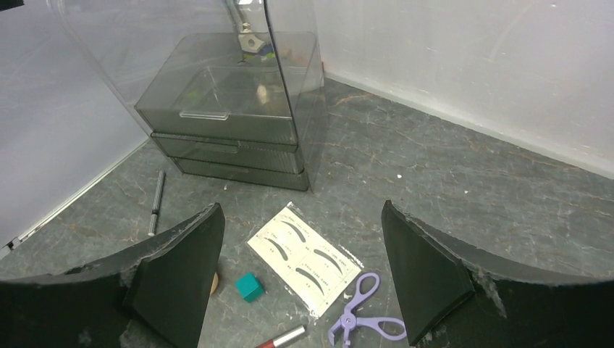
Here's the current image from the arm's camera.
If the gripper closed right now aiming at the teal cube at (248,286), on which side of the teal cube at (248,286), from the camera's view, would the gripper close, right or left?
Right

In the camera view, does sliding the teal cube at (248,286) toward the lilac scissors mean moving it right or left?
Right

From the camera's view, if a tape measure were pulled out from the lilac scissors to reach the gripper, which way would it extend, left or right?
Left

